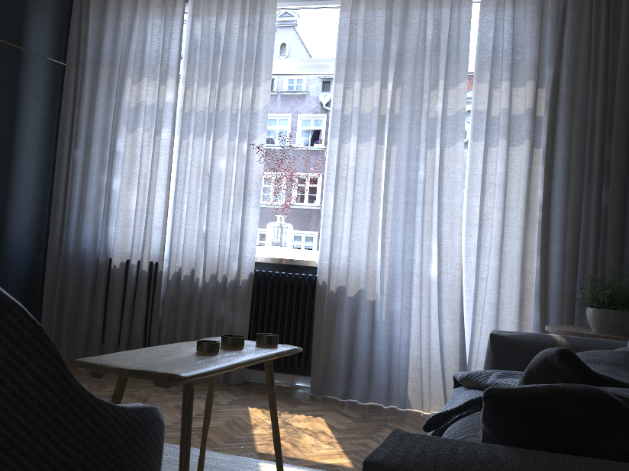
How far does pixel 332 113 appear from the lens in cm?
430

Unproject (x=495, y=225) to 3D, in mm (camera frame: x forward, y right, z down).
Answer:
(3932, 1064, -56)

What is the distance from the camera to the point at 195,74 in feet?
15.2

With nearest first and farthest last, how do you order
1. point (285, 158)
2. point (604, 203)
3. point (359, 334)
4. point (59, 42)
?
point (604, 203) → point (359, 334) → point (285, 158) → point (59, 42)

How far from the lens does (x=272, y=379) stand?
2.12 metres

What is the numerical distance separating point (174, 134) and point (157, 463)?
3.76m

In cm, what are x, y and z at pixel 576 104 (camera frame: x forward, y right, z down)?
(380, 150, -75)

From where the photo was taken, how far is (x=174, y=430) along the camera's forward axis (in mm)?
3134

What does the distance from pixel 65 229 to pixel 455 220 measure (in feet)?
9.12

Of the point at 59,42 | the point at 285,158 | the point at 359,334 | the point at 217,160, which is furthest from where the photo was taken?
the point at 59,42

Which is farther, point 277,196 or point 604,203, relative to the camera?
point 277,196

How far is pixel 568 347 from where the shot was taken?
267cm

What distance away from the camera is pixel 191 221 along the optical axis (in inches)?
179

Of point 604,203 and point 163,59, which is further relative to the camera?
point 163,59

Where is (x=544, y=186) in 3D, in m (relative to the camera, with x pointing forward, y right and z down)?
(3.81, 1.31, -0.28)

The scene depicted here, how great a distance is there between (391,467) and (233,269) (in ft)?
12.1

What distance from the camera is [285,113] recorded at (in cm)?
484

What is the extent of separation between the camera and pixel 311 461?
280 centimetres

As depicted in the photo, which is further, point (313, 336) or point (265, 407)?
point (313, 336)

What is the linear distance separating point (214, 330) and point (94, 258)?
3.55 feet

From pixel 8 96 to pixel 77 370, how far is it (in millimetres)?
1942

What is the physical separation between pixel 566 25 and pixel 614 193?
1017 millimetres

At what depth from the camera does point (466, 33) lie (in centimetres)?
407
